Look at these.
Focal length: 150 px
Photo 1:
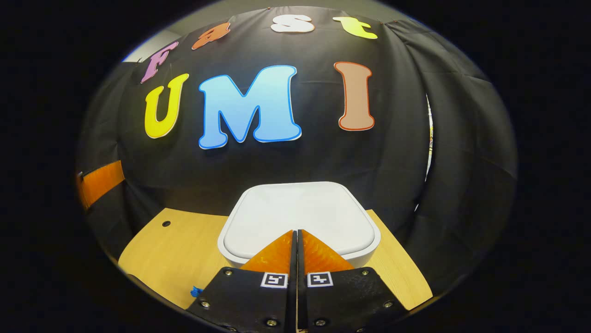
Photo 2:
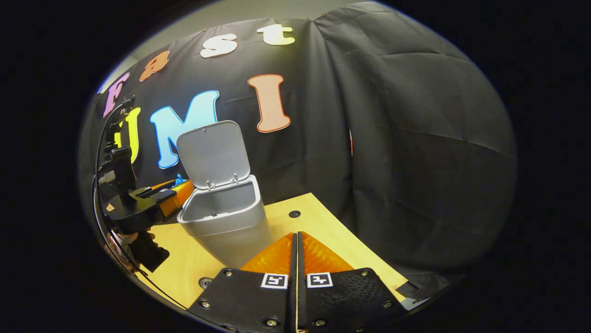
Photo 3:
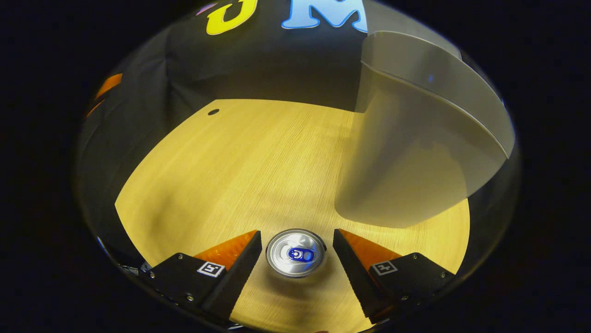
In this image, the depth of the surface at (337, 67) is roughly 30.0 centimeters.
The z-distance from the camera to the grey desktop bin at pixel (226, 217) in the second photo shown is 22.9 centimeters.
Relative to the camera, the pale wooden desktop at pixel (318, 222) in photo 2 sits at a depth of 51.5 centimeters.
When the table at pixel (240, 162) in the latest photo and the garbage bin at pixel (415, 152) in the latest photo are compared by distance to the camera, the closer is the garbage bin.
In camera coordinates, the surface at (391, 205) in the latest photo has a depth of 15.2 centimeters.
